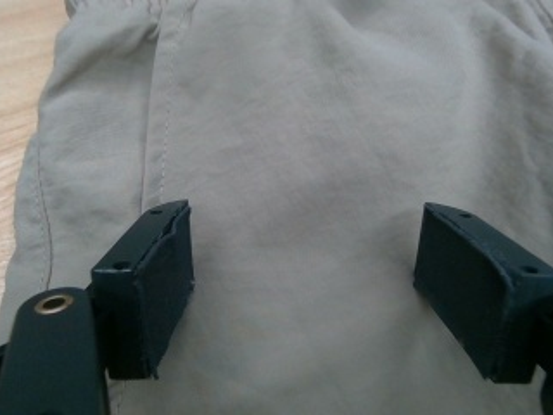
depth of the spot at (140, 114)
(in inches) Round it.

Looks like 5in.

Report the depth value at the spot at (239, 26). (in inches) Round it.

The spot at (239, 26) sits about 6in away.

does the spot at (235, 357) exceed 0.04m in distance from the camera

yes

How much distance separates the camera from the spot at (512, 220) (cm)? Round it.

Estimated at 11cm.

